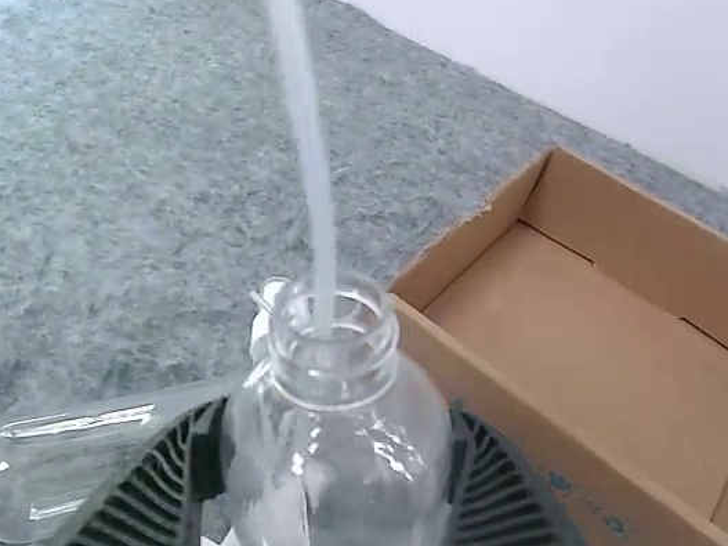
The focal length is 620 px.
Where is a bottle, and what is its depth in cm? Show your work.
Position in the image: (336, 430)
Endpoints: (221, 448), (449, 448)
Size in the image = 449 − 221 = 228 px
Physical size ≈ 4.1 cm
Distance = focal length × physical size / size in the image = 620 × 4.1 / 228 = 11.1 cm
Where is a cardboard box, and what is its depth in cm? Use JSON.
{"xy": [587, 317], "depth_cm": 32.7}
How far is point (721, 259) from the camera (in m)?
0.302
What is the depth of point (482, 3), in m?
0.447
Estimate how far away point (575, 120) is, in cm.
45.4
